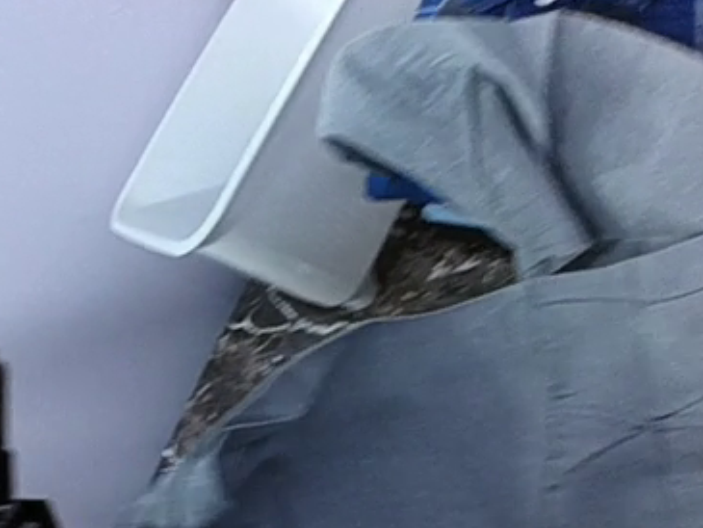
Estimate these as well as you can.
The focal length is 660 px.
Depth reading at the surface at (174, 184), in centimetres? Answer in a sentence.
Its depth is about 66.7 cm.
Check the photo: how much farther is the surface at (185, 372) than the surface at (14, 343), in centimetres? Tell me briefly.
by 11.8 cm
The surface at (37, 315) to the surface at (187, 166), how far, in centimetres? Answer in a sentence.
It comes to 22.7 cm.
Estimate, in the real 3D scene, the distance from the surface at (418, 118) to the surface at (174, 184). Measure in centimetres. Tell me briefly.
Around 42.7 cm, point to point.
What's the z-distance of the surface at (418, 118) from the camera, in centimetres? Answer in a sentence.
The depth is 29.8 cm.
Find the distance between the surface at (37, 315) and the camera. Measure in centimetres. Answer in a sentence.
The camera is 65.2 cm from the surface at (37, 315).
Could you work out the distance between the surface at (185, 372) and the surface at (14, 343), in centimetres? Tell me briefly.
~20.8 cm
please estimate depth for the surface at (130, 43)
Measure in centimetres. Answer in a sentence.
Its depth is about 66.8 cm.
